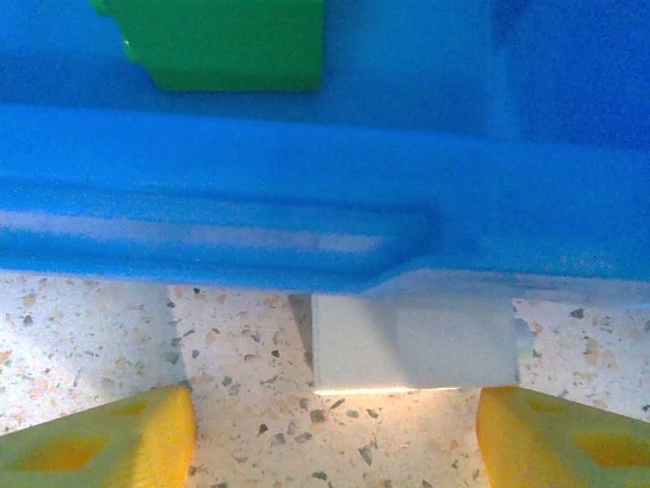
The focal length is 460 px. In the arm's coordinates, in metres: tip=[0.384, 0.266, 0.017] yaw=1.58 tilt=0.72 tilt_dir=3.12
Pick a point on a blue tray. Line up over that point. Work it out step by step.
Blue tray: pixel (497, 131)
Going straight down, the gripper lands at: (334, 407)
Offset right in the picture: about 0.038 m
Offset up in the picture: about 0.060 m
Picture right, in the arm's axes = (cos(yaw), sin(yaw)) = (cos(1.58), sin(1.58)) = (-0.009, 1.000)
Picture up, in the arm's axes = (-sin(yaw), cos(yaw)) = (-1.000, -0.009)
Move = offset right * picture right + offset up * picture up = 0.038 * (-0.009, 1.000) + 0.060 * (-1.000, -0.009) = (-0.060, 0.037) m
Goal = tip + move = (0.384, 0.266) + (-0.060, 0.037) = (0.324, 0.303) m
Length of the move = sqrt((-0.060)^2 + 0.037^2) = 0.070 m
Lined up before the move (within 0.02 m)? 0.070 >= 0.02, so no
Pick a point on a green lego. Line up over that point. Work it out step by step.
Green lego: pixel (211, 22)
Going straight down, the gripper lands at: (334, 407)
Offset right in the picture: about -0.022 m
Offset up in the picture: about 0.070 m
Picture right, in the arm's axes = (cos(yaw), sin(yaw)) = (cos(1.58), sin(1.58)) = (-0.009, 1.000)
Picture up, in the arm's axes = (-sin(yaw), cos(yaw)) = (-1.000, -0.009)
Move = offset right * picture right + offset up * picture up = -0.022 * (-0.009, 1.000) + 0.070 * (-1.000, -0.009) = (-0.070, -0.023) m
Goal = tip + move = (0.384, 0.266) + (-0.070, -0.023) = (0.314, 0.243) m
Length of the move = sqrt((-0.070)^2 + (-0.023)^2) = 0.074 m
Lined up before the move (within 0.02 m)? 0.074 >= 0.02, so no
